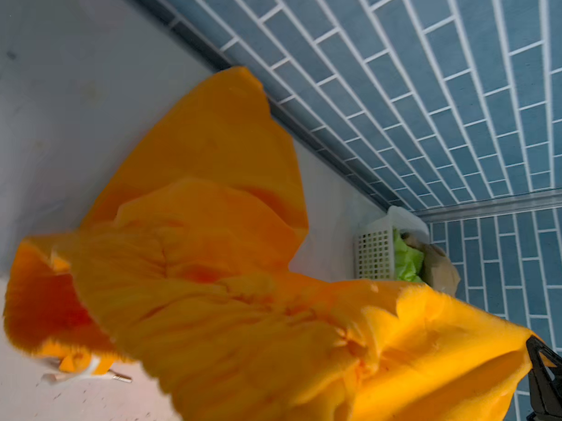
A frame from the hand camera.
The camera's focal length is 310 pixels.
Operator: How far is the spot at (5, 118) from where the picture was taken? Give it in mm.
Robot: about 278mm
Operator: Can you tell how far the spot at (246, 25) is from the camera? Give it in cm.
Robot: about 40.1cm
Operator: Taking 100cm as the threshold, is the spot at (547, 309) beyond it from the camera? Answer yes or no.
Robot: no
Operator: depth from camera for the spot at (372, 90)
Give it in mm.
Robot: about 481mm
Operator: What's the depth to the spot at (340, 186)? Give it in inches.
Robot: about 27.0in
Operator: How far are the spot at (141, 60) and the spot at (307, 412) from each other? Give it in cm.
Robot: about 40.1cm
